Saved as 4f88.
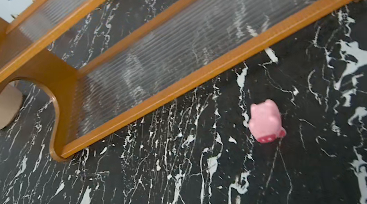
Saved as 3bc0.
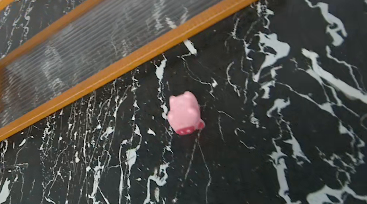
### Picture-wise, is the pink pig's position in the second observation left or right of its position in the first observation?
left

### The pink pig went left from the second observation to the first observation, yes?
no

